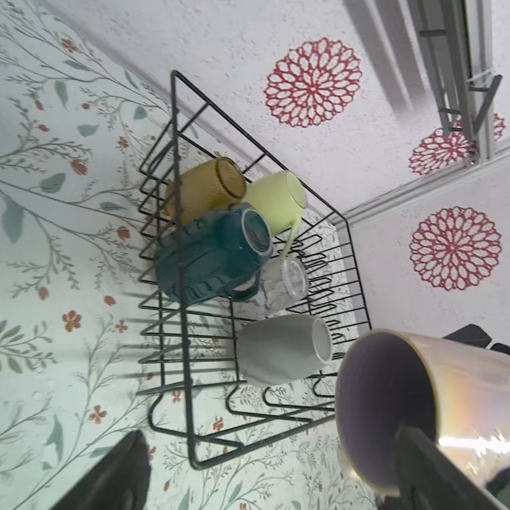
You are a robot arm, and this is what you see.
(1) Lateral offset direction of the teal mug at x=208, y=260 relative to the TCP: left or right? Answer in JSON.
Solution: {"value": "left"}
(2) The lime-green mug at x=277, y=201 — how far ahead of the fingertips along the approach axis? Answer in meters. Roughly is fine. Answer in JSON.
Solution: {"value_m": 0.35}
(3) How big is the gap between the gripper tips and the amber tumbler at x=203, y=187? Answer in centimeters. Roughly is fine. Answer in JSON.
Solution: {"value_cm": 29}
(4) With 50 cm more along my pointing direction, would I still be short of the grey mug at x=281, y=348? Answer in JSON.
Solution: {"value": false}
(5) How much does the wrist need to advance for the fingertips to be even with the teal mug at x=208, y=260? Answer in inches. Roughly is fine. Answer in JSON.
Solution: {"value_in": 8}
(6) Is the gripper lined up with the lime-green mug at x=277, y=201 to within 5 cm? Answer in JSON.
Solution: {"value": true}
